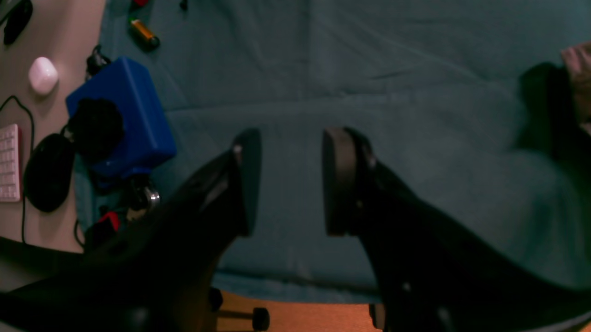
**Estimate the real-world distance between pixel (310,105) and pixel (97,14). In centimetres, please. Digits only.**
37.5

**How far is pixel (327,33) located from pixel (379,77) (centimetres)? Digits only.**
6.9

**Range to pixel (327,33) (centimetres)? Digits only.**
24.0

